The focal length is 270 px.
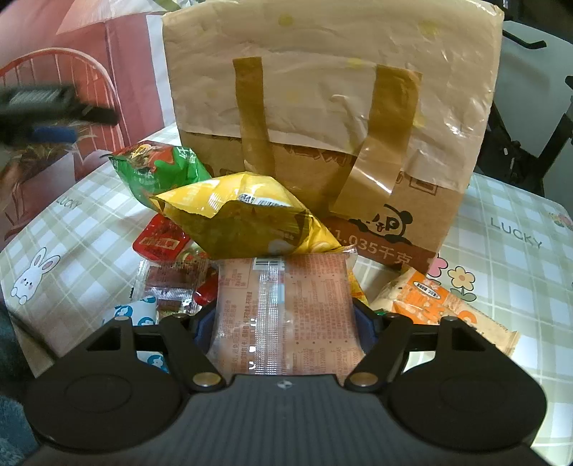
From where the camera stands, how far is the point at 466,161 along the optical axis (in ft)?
0.445

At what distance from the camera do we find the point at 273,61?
16.1cm

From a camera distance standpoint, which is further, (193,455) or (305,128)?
(305,128)

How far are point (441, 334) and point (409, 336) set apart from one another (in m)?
0.011

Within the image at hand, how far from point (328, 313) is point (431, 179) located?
0.375 ft

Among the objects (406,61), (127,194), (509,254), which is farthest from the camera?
(127,194)

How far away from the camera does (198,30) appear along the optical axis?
0.554ft

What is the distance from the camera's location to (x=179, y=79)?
218 mm

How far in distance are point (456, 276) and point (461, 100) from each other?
16.7 centimetres

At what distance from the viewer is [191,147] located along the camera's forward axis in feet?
0.905

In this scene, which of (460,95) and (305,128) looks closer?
(460,95)

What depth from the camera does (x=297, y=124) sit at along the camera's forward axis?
0.614ft

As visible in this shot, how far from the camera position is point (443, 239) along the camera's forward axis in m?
0.181

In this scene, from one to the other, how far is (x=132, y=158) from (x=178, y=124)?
0.066m

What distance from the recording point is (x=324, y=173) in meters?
0.204

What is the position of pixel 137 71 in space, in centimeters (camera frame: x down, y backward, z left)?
(-38.3, -46.1, 34.1)

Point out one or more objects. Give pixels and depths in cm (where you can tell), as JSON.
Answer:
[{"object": "taped cardboard box", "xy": [330, 107], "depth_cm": 16.5}, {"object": "pale pink snack packet", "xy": [282, 286]}, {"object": "orange packet", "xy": [429, 301], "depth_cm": 16.9}, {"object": "small red sachet", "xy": [159, 244], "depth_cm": 25.7}, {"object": "crumpled yellow bag", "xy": [243, 222], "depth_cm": 13.9}]

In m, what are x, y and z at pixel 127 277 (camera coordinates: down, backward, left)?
(0.041, -0.235, 0.159)
